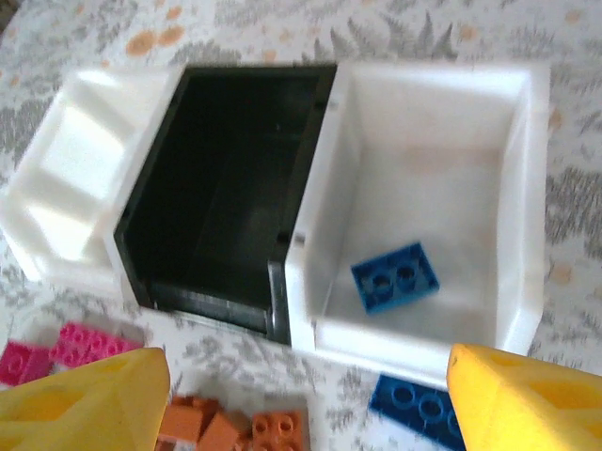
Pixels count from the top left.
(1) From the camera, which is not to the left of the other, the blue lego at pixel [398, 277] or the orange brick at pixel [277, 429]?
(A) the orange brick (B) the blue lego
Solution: B
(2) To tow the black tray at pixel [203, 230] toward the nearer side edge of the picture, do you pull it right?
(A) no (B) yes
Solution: A
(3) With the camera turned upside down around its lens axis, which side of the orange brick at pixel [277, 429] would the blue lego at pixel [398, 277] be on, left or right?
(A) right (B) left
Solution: B
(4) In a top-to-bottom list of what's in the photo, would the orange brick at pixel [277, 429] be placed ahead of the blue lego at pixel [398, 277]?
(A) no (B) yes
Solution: A
